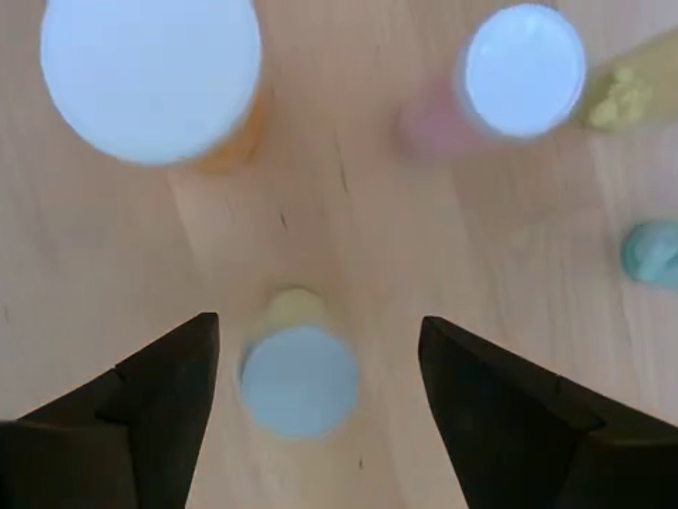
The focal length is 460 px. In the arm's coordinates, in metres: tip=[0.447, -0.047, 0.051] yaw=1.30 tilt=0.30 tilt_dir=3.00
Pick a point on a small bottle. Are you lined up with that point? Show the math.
Small bottle: at (298, 381)
Going straight down, the gripper lands at: (321, 338)
Offset right in the picture ≈ -0.006 m
Offset up in the picture ≈ -0.006 m
Picture right, in the arm's axes = (cos(yaw), sin(yaw)) = (cos(1.30), sin(1.30)) = (0.267, 0.964)
Picture up, in the arm's axes = (-sin(yaw), cos(yaw)) = (-0.964, 0.267)
Move = offset right * picture right + offset up * picture up = -0.006 * (0.267, 0.964) + (-0.006) * (-0.964, 0.267) = (0.004, -0.007) m
Target = tip + move = (0.447, -0.047) + (0.004, -0.007) = (0.451, -0.054) m
Length of the move = sqrt(0.004^2 + (-0.007)^2) = 0.008 m
Lined up (within 0.02 m)? 0.008 < 0.02, so yes
